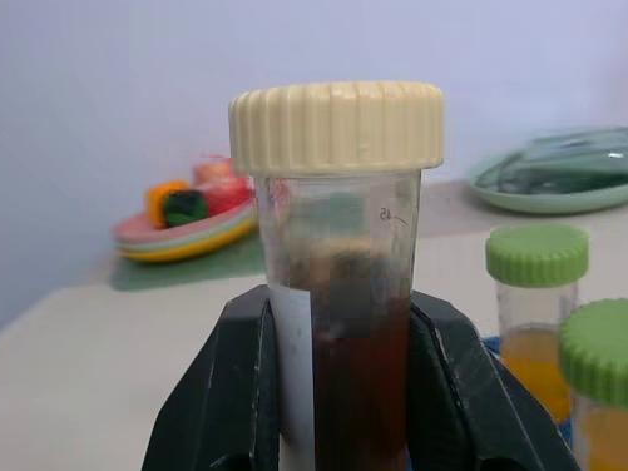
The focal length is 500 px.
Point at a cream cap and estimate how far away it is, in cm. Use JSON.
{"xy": [355, 127], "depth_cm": 6.6}
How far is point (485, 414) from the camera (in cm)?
6.1
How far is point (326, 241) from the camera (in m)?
0.072
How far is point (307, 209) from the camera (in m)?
0.072
